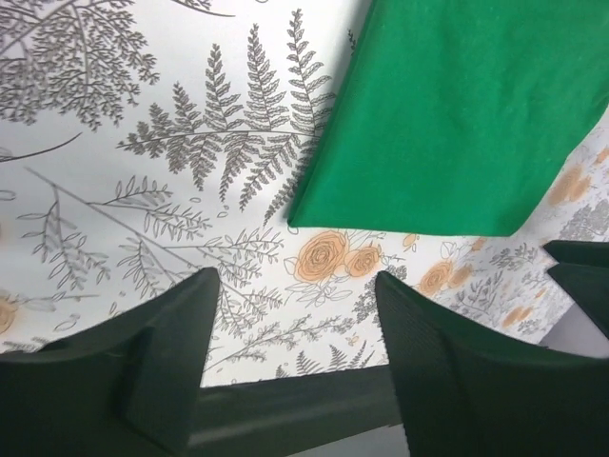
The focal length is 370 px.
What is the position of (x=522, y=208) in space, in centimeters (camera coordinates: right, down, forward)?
(19.5, -2.0, 31.9)

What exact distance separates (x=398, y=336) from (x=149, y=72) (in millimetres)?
125

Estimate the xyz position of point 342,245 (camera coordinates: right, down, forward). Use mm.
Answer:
(29, 8, 244)

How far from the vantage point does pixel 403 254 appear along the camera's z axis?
288 mm

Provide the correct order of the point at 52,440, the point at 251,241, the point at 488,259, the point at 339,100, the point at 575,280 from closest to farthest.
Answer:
the point at 52,440 < the point at 339,100 < the point at 251,241 < the point at 575,280 < the point at 488,259

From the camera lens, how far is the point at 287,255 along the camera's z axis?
22.3 cm

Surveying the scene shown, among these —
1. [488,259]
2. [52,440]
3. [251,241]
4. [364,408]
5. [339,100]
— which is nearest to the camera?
[52,440]

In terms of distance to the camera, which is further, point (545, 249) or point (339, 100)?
point (545, 249)

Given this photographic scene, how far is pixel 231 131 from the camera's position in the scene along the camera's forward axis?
16.4 centimetres

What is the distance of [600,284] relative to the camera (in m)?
0.27

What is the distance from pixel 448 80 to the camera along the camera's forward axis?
0.642 ft

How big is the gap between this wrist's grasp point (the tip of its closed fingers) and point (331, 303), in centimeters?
13.1

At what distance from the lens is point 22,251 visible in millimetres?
147

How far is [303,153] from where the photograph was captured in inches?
7.46

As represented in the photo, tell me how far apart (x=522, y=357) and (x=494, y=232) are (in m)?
0.29

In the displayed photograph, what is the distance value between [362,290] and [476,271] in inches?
6.13

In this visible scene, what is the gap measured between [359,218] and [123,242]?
0.13m

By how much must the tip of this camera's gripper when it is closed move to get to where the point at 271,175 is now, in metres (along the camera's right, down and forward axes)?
(-0.011, -0.046, 0.038)

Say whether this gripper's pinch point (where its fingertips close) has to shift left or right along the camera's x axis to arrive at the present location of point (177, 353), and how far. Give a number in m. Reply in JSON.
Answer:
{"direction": "left", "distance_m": 0.031}

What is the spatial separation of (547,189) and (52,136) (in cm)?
35.5

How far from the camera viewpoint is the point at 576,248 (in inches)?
11.98

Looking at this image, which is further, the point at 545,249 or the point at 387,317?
the point at 545,249

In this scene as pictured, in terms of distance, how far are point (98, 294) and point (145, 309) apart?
92 millimetres

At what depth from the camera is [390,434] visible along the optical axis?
1.730 ft

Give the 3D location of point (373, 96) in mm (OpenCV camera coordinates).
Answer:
(36, -64, 177)

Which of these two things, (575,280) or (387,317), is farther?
(575,280)

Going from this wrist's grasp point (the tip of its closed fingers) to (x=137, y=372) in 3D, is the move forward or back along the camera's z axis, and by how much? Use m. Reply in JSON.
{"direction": "back", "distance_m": 0.072}
